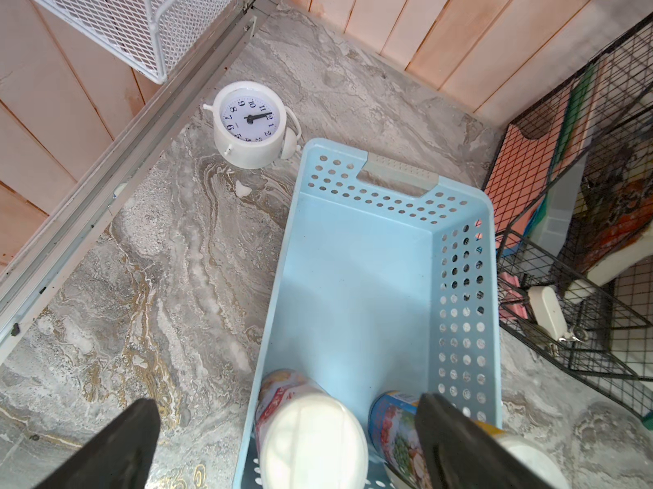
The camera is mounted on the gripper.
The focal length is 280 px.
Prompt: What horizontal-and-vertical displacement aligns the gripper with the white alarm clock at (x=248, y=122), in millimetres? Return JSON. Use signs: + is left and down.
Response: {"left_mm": 46, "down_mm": -67}

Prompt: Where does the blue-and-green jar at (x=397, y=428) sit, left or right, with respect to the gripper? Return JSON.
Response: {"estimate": "right"}

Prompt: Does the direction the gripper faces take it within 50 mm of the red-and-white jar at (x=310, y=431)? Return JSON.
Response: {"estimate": false}

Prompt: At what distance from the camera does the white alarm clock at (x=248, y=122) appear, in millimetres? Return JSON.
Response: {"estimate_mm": 326}

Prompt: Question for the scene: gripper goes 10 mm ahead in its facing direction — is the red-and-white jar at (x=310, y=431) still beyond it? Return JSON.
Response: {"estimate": true}

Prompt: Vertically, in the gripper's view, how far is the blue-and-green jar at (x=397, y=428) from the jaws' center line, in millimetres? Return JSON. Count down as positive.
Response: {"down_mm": 150}

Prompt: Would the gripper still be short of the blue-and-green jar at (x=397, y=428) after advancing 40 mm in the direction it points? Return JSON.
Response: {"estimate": true}

